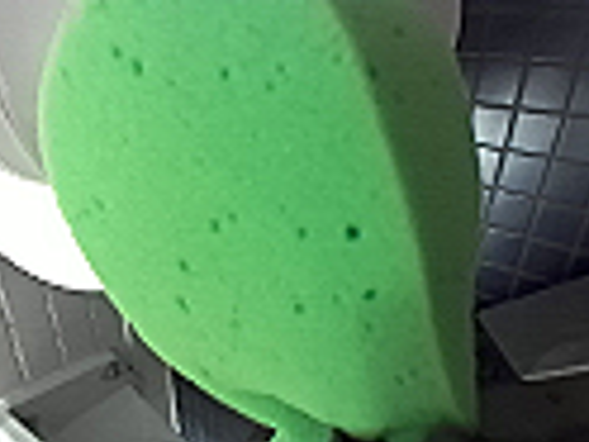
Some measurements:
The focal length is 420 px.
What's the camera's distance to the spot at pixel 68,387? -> Approx. 38.1 in.
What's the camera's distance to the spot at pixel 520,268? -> Approx. 20.7 in.
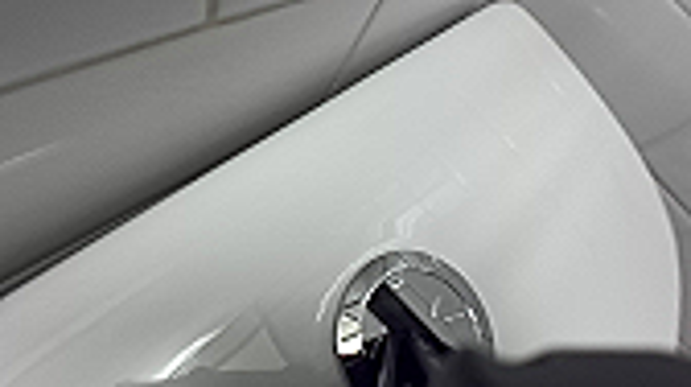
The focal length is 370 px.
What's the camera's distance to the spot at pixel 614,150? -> Approx. 9.1 in.
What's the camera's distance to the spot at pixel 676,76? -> Approx. 9.8 in.
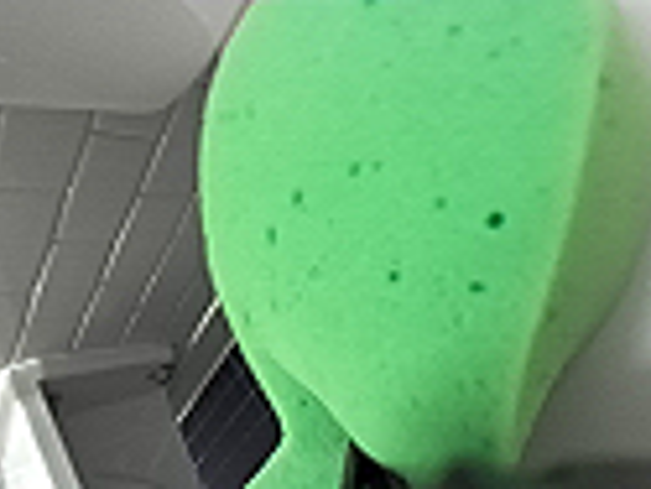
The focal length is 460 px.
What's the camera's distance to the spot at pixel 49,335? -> Approx. 26.1 in.
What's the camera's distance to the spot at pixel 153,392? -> Approx. 35.6 in.
